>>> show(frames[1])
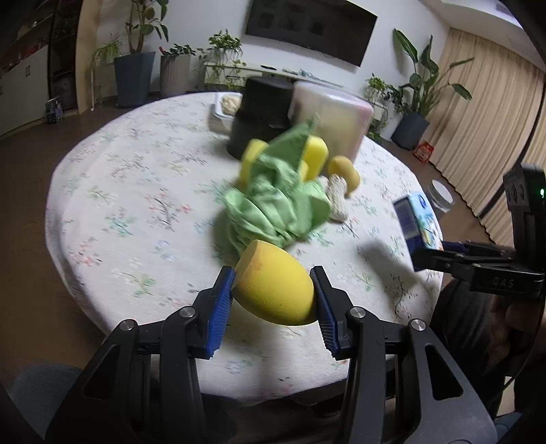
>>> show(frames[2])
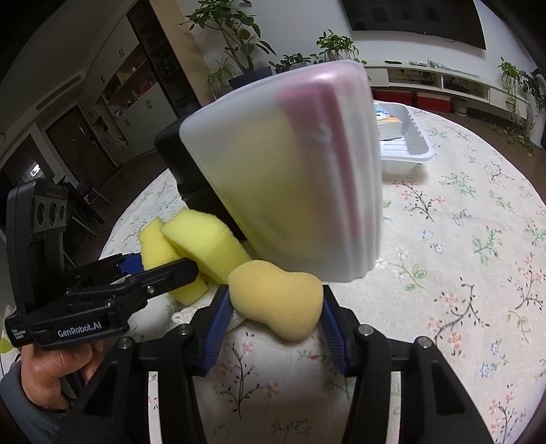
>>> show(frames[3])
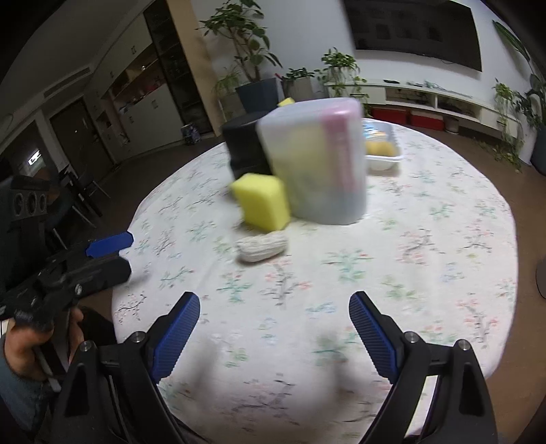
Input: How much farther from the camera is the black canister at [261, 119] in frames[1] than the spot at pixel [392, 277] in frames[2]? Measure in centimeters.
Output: 12.6
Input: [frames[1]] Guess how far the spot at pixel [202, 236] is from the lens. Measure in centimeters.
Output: 18.8
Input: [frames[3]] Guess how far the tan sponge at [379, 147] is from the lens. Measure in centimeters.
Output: 26.9
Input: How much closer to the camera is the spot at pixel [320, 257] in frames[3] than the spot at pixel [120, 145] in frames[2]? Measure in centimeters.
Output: 280.8
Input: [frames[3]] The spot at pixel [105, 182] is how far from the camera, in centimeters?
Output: 292.7
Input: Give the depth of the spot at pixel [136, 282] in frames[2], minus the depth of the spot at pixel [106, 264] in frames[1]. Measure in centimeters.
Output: -3.5
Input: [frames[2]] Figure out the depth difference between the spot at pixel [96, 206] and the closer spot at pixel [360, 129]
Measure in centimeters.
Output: 228.4
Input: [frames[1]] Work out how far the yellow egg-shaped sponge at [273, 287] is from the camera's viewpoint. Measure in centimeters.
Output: 9.8
